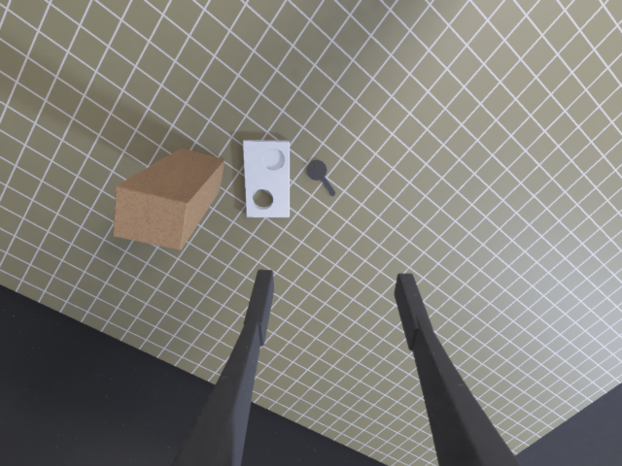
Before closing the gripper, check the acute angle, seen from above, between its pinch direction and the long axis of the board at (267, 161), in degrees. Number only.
89

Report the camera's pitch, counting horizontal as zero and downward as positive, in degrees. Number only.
66

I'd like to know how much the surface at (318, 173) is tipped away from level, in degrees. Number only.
0

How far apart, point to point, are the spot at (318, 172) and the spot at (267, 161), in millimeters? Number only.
67

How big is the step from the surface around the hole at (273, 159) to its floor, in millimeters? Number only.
4

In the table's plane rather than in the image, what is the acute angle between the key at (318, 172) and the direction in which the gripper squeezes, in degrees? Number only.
46

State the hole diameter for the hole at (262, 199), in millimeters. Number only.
28

